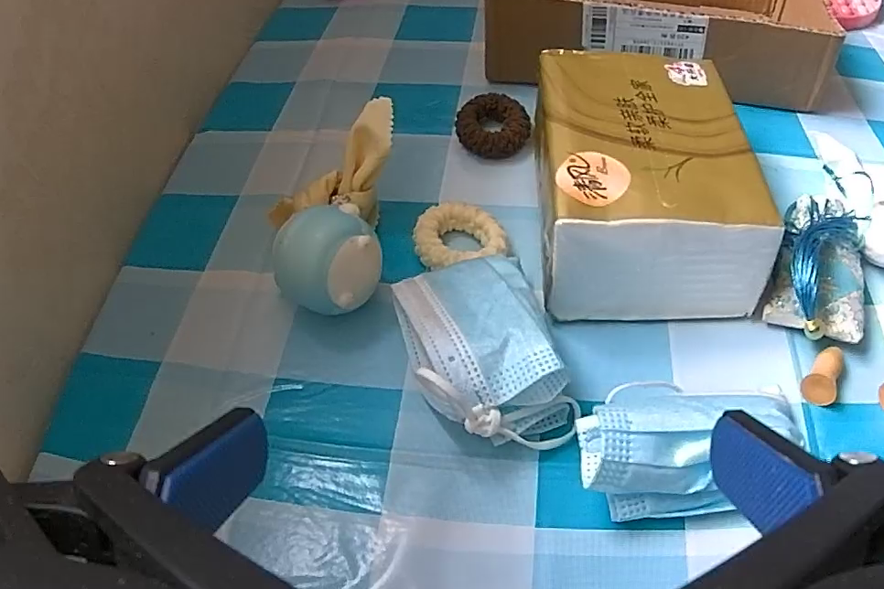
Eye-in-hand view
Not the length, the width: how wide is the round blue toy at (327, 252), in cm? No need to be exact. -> The round blue toy at (327, 252) measures 5 centimetres across.
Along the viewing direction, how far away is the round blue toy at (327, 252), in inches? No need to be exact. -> From where the picture was taken, the round blue toy at (327, 252) is about 11 inches away.
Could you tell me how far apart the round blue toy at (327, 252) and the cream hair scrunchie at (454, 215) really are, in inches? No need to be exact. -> In the real scene, the round blue toy at (327, 252) and the cream hair scrunchie at (454, 215) are separated by 3 inches, point to point.
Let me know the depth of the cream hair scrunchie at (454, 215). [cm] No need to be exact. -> The camera is separated from the cream hair scrunchie at (454, 215) by 33 centimetres.
